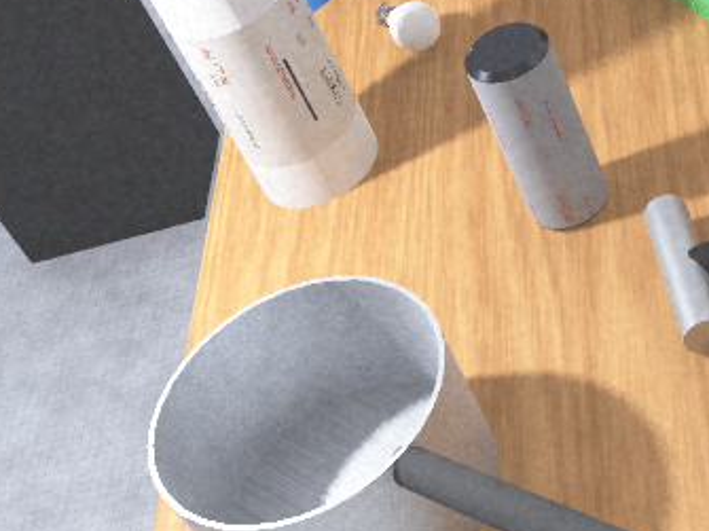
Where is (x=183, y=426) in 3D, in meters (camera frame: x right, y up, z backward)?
(-0.094, -0.089, -0.954)

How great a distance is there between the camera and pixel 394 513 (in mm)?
857

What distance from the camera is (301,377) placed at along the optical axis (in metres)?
1.00

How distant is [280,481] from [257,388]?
0.183 feet

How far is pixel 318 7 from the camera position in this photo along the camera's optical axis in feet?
4.39

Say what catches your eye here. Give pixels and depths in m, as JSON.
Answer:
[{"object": "bottle", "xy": [231, 5], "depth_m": 1.051}, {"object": "can", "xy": [538, 125], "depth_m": 0.986}, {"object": "pot", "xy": [329, 426], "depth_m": 1.007}]

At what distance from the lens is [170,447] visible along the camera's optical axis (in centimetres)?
93.8

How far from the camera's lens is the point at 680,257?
95.6cm

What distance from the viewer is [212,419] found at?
97.6 centimetres

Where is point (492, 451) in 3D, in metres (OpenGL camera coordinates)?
(0.076, -0.103, -0.931)

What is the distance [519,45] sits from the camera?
973mm

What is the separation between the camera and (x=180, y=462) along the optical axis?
3.101 ft
